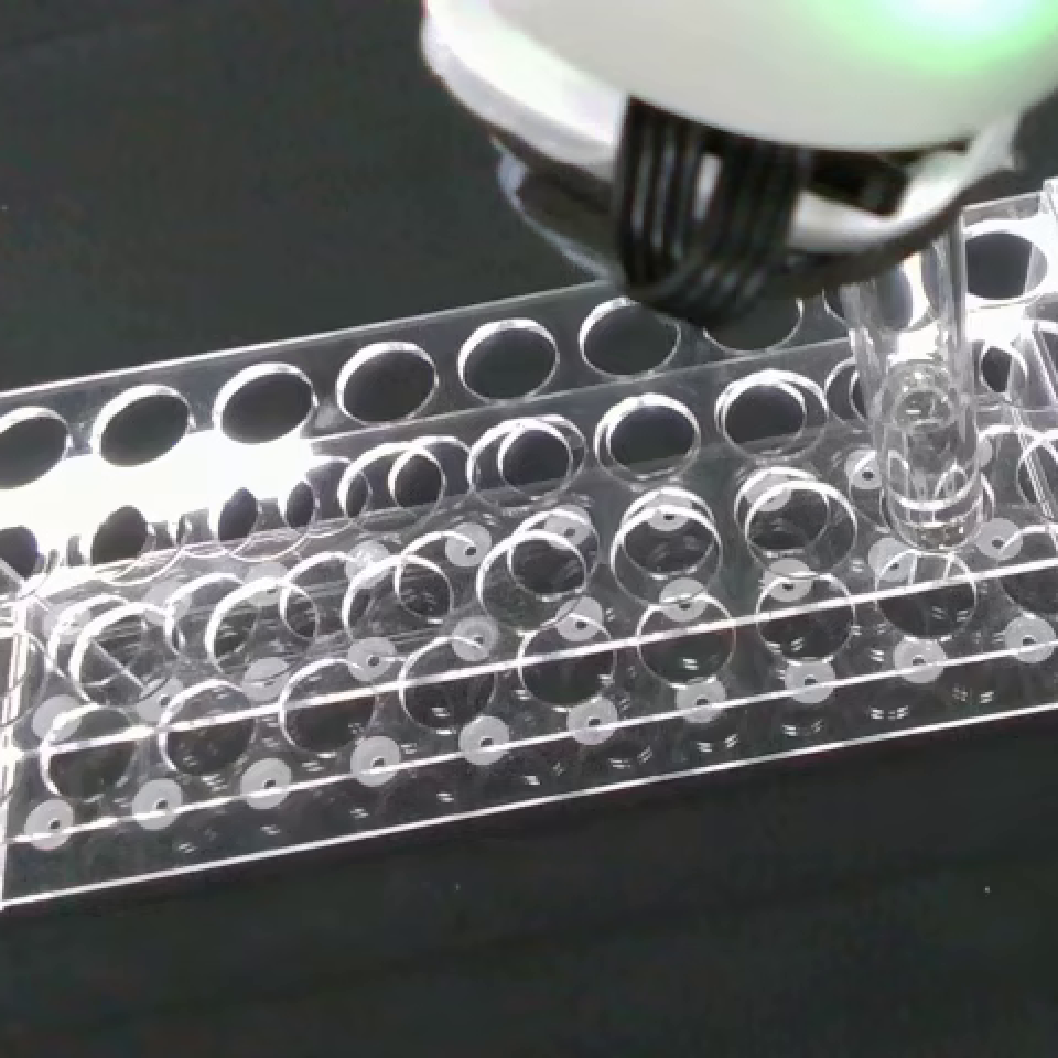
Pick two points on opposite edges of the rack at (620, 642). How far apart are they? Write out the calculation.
Actual size ~ 10.5 cm
Edge pixels: (507, 302), (599, 790)
Size in pixels = sqrt((599 - 507)**2 + (790 - 302)**2) = 497 px
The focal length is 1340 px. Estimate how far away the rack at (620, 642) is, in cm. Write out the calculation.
Distance from the camera = focal length * actual size / size in pixels = 1340 * 10.5 / 497 = 28.3 cm
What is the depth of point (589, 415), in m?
0.271
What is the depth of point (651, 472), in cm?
27.8
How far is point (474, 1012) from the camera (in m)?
0.269
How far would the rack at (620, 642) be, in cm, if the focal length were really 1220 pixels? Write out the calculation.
Distance from the camera = focal length * actual size / size in pixels = 1220 * 10.5 / 497 = 25.8 cm
